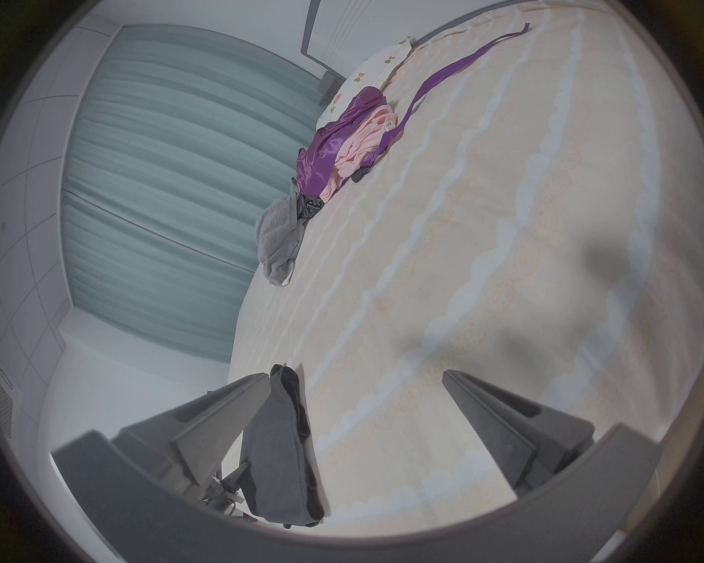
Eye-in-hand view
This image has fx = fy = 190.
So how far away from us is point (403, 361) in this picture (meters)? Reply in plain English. The distance between the lens and point (403, 361) is 0.131 meters.
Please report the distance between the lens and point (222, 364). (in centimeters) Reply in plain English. From the lens, point (222, 364) is about 223.0 centimeters away.
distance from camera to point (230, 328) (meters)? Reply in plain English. The z-distance from the camera to point (230, 328) is 1.957 meters.
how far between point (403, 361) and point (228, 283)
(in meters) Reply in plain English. A string stretched from point (403, 361) to point (228, 283) would measure 1.977 meters.
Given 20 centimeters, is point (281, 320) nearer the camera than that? no
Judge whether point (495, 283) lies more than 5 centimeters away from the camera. yes
